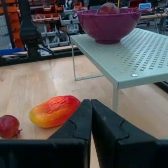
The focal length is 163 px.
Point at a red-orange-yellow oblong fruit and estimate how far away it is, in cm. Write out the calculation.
Position in the image: (55, 111)
Edge pixels: (33, 123), (78, 99)
Span in pixels = √((78 - 33)² + (123 - 99)²) = 51 px
Real span ≈ 11.5 cm
Distance = focal length × real span / span in pixels = 163 × 11.5 / 51 = 36.8 cm
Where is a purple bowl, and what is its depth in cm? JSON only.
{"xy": [107, 23], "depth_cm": 34.0}
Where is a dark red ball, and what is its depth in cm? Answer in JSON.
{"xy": [8, 126], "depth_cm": 33.3}
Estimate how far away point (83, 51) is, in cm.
38.6
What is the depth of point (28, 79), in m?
0.607
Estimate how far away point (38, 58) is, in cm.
77.2
